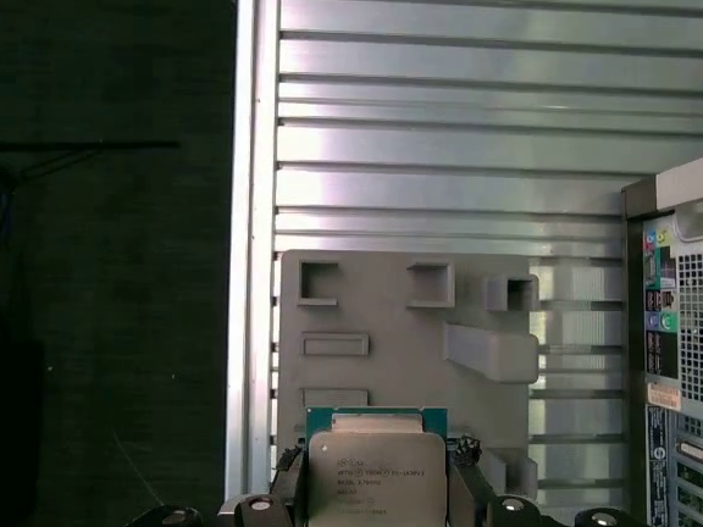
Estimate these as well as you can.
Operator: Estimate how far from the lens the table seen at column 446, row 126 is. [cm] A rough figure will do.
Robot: ~44 cm
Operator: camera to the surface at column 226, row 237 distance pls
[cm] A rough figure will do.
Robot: ~124 cm
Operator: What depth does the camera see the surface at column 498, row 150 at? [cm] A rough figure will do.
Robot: ~44 cm
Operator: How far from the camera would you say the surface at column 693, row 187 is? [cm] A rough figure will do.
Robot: ~35 cm
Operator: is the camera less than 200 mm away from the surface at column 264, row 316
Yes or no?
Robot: no
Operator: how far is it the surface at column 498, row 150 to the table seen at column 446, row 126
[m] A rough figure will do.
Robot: ~0.05 m
